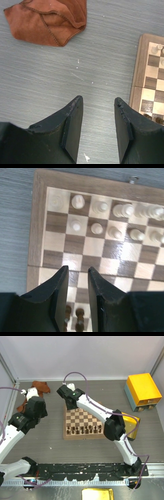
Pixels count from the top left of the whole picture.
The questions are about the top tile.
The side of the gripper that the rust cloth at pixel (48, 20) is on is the left.
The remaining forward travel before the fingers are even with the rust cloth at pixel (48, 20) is 26 centimeters.
